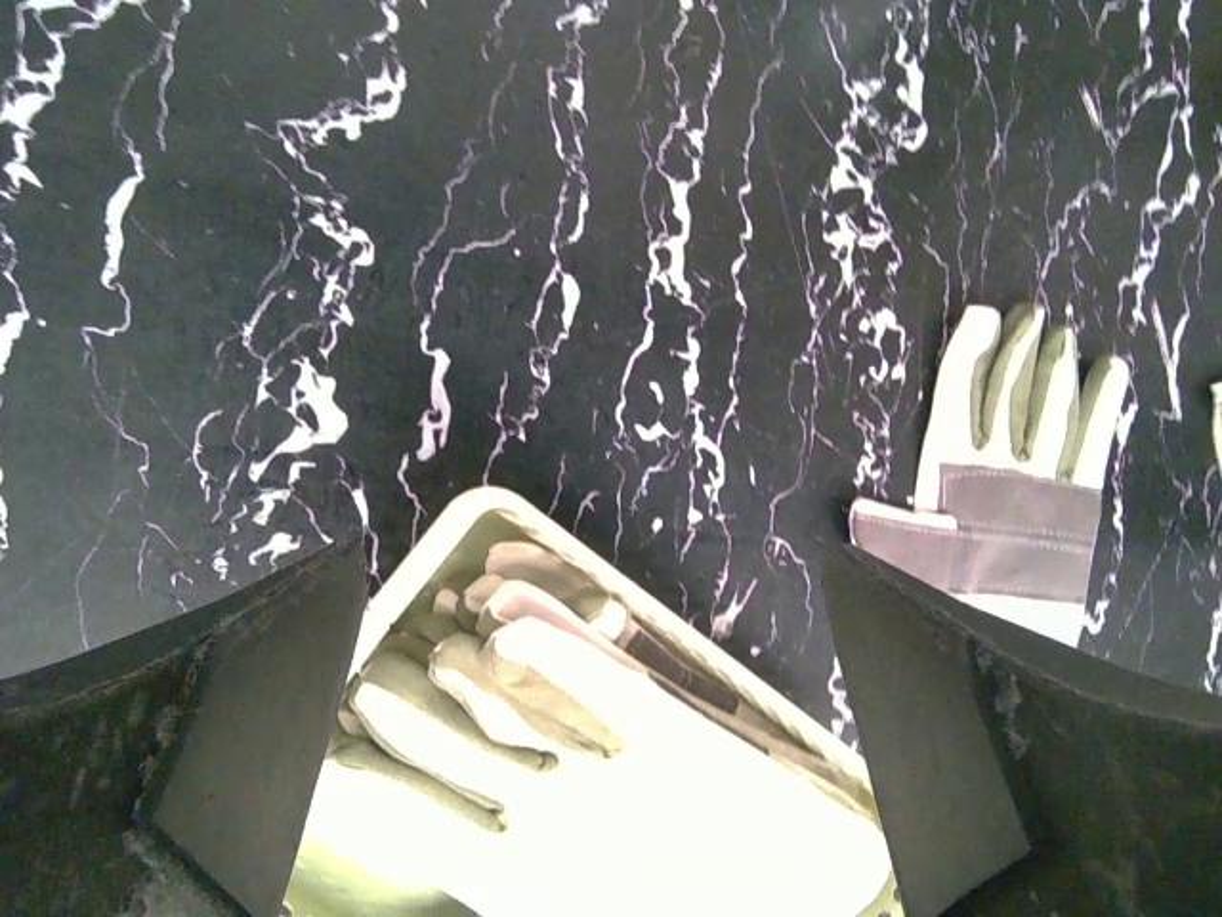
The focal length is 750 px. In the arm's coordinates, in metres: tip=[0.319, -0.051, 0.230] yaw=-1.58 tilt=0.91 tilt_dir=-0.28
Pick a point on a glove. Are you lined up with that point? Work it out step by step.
Glove: at (999, 526)
Where the gripper would land, going straight down: (481, 513)
Offset right in the image ≈ 0.314 m
Offset up in the image ≈ -0.018 m
Image right, in the arm's axes = (cos(yaw), sin(yaw)) = (cos(-1.58), sin(-1.58)) = (-0.009, -1.000)
Image up, in the arm's axes = (-sin(yaw), cos(yaw)) = (1.000, -0.009)
Move = offset right × image right + offset up × image up = 0.314 × (-0.009, -1.000) + (-0.018) × (1.000, -0.009) = (-0.021, -0.314) m
Target = tip + move = (0.319, -0.051) + (-0.021, -0.314) = (0.298, -0.365) m
Length of the move = √((-0.021)² + (-0.314)²) = 0.315 m
Lined up (within 0.02 m)? 0.315 ≥ 0.02, so no
